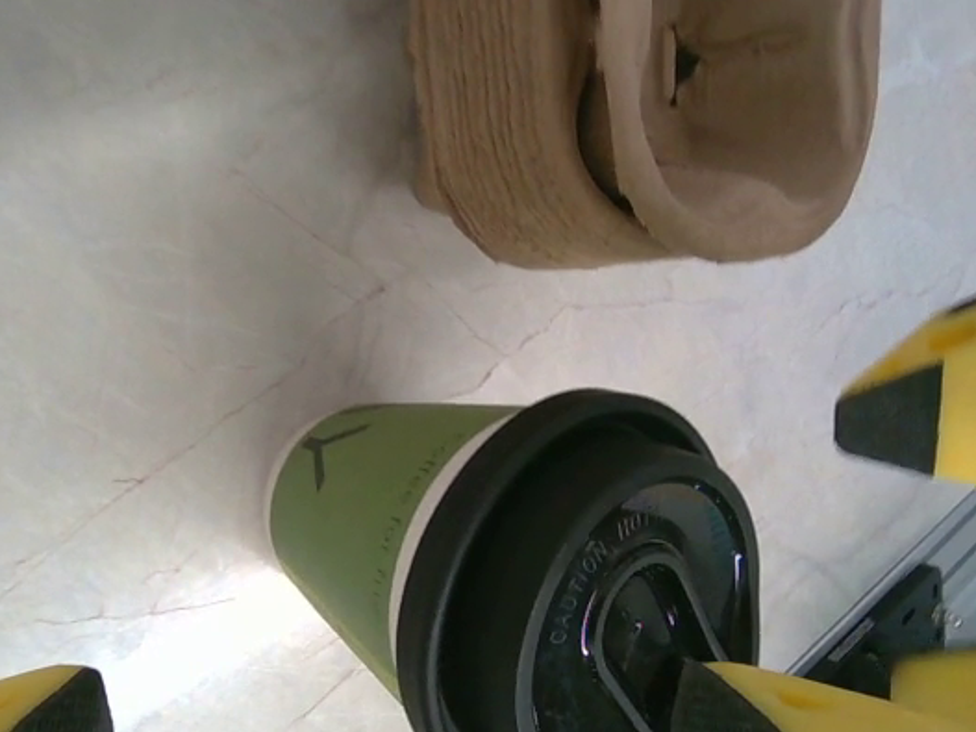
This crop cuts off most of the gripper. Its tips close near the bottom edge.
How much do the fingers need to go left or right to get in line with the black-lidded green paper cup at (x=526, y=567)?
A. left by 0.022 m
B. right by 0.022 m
B. right by 0.022 m
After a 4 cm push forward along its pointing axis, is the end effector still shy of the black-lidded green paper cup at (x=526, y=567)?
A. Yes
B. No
B. No
